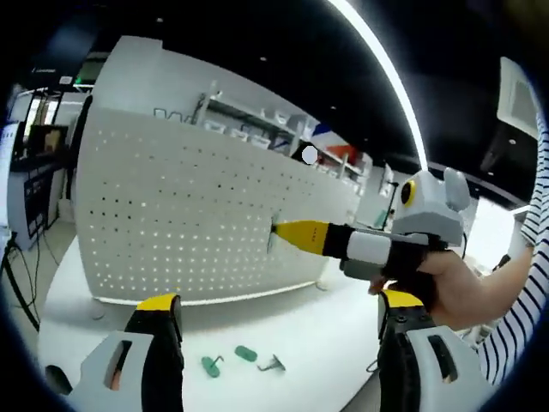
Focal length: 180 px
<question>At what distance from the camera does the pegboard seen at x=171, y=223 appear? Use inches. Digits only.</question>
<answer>11.1</answer>
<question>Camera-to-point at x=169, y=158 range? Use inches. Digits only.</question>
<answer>9.7</answer>
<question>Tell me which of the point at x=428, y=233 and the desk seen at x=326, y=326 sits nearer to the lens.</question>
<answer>point at x=428, y=233</answer>
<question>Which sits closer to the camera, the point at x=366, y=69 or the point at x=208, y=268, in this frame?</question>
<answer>point at x=208, y=268</answer>
